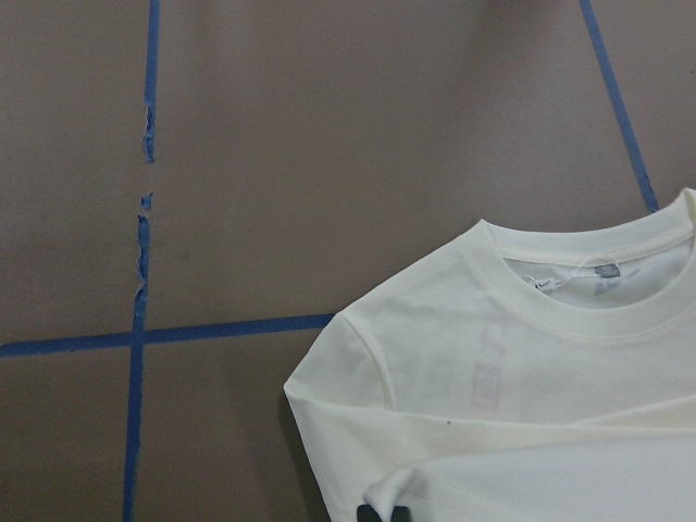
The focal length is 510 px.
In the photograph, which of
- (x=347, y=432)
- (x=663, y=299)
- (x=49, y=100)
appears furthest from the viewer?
(x=49, y=100)

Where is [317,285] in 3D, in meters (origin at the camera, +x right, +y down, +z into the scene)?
(-0.024, 0.016, 0.382)

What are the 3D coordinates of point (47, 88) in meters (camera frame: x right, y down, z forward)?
(-0.267, -0.156, 0.447)

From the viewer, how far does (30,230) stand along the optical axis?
40.3 centimetres

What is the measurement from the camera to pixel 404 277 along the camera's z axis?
0.379m

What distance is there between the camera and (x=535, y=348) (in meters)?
0.359

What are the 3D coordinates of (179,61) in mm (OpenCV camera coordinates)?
(-151, -181, 452)

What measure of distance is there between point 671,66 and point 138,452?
52.8 centimetres

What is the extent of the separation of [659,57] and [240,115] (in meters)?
0.368

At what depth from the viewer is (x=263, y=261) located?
38.9 centimetres

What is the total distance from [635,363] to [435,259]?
15.7 centimetres

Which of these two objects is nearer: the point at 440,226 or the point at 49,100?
the point at 440,226

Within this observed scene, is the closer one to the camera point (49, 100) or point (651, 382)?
point (651, 382)

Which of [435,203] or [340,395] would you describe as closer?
[340,395]

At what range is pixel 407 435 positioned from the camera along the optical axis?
34.2 cm

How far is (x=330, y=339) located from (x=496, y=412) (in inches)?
4.93

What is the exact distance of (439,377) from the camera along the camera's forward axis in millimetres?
355

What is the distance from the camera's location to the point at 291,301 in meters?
0.378

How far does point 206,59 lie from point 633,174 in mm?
375

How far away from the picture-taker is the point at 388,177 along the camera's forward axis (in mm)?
409

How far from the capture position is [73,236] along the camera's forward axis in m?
0.400

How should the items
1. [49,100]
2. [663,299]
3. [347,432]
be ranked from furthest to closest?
[49,100], [663,299], [347,432]

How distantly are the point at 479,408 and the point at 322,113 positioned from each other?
0.874 ft
